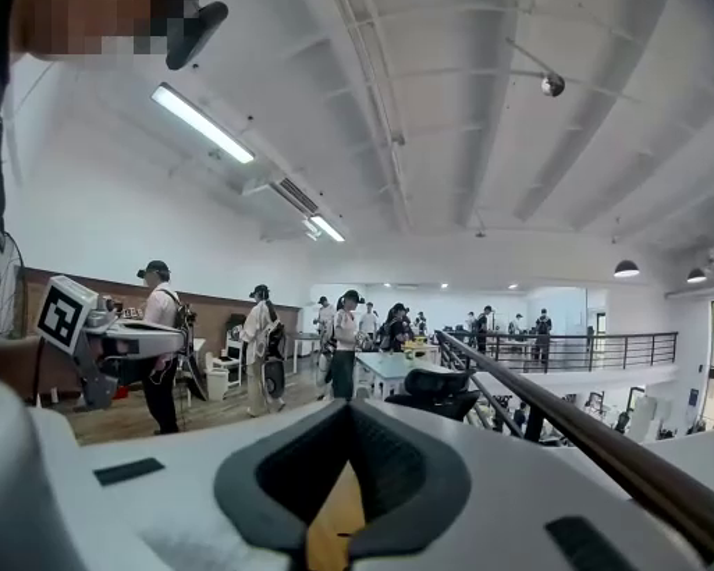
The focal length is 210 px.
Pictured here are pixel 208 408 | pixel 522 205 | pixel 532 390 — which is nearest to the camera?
pixel 532 390

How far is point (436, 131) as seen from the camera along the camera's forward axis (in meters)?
2.086

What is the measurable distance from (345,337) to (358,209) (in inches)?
101.17

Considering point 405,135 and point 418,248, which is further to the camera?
point 418,248

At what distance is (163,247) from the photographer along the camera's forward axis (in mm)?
2088

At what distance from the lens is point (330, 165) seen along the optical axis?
268.9cm

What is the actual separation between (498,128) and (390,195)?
6.483ft

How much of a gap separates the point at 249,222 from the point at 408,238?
326.3cm

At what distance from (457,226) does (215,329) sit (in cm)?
504.0

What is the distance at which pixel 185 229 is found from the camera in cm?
236.5

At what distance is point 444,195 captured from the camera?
11.061 feet

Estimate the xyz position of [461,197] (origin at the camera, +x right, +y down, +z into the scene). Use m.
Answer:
(1.841, -1.565, 3.351)

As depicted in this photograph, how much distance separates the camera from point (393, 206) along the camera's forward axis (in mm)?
3791

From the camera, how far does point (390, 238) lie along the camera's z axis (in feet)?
15.195

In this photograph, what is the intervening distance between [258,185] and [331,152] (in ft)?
3.380

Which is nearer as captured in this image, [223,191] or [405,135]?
[405,135]

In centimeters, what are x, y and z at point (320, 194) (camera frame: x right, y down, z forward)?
(-59.5, -151.0, 329.5)

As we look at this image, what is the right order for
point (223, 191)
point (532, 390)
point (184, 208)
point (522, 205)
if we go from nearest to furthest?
1. point (532, 390)
2. point (184, 208)
3. point (223, 191)
4. point (522, 205)

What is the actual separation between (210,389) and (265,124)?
10.766 feet

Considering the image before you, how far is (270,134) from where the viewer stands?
2049mm

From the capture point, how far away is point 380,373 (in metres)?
1.805

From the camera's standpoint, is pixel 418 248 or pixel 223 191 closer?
pixel 223 191

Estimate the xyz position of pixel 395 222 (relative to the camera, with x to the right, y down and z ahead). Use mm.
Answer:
(836, -1359, 4374)
